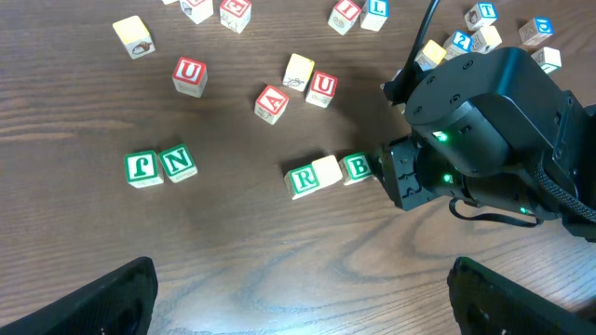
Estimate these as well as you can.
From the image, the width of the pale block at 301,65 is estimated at 30 millimetres.
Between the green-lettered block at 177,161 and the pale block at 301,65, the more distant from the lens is the pale block.
